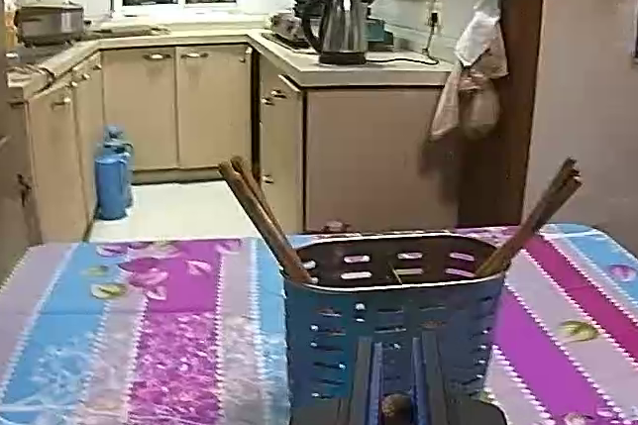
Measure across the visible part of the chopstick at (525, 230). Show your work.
True size ≈ 9.2 cm
Edges: (490, 275), (576, 168)
Apparent size = √((576 − 490)² + (275 − 168)²) = 137 px
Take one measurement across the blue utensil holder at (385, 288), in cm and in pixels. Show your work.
True size ≈ 13.9 cm
Edges: (286, 322), (496, 310)
Apparent size = √((496 − 286)² + (322 − 310)²) = 210 px
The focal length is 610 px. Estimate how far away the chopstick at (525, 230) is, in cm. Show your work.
Distance = focal length × true size / apparent size = 610 × 9.2 / 137 = 41.0 cm
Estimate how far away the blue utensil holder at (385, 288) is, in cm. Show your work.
Distance = focal length × true size / apparent size = 610 × 13.9 / 210 = 40.4 cm
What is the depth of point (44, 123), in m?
1.643
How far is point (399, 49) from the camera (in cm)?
246.0
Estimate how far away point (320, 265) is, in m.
0.430
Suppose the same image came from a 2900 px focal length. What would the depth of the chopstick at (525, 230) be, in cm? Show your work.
Distance = focal length × true size / apparent size = 2900 × 9.2 / 137 = 194.7 cm
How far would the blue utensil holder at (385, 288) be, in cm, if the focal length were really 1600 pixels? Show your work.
Distance = focal length × true size / apparent size = 1600 × 13.9 / 210 = 105.9 cm
